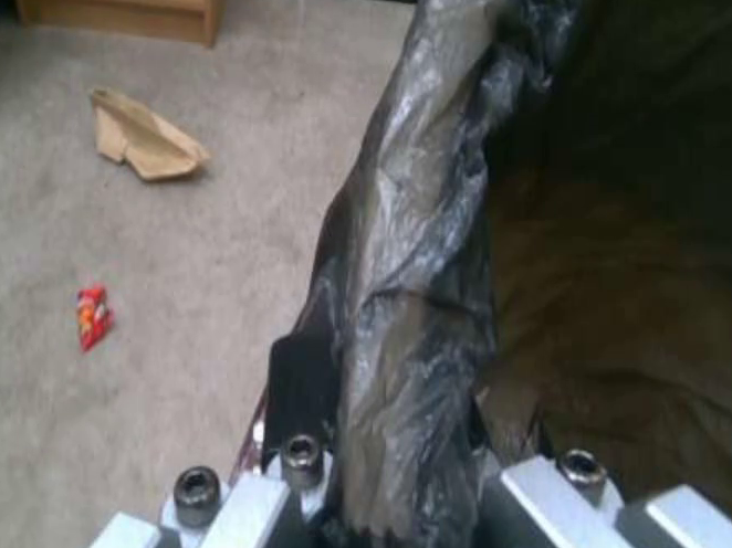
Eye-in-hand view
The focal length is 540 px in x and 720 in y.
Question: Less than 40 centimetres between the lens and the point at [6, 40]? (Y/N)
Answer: N.

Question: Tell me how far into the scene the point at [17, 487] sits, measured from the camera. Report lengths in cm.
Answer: 48.9

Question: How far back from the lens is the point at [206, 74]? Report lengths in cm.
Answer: 104.2

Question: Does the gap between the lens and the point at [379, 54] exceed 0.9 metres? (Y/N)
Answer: Y.

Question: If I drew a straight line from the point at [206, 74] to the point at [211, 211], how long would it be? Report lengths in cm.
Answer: 33.3

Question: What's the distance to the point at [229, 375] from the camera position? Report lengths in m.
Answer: 0.615

